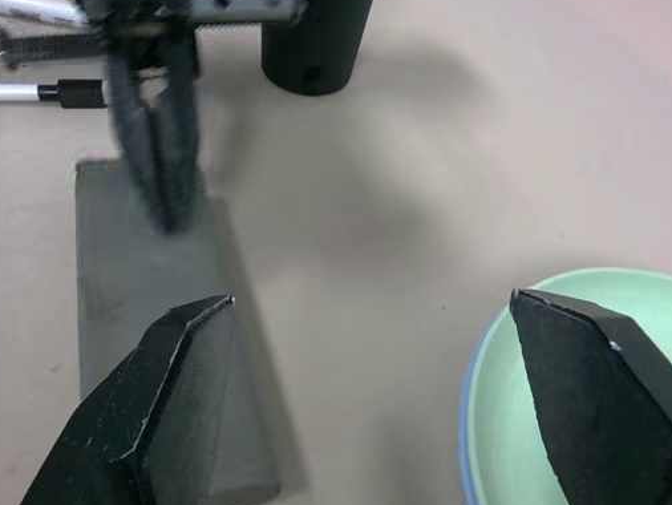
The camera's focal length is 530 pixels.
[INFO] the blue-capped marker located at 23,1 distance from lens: 12 inches
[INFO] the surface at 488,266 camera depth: 10 inches
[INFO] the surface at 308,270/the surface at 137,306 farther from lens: The surface at 308,270
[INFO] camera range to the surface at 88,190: 8 inches
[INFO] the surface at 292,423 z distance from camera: 7 inches
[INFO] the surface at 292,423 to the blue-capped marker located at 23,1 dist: 11 inches
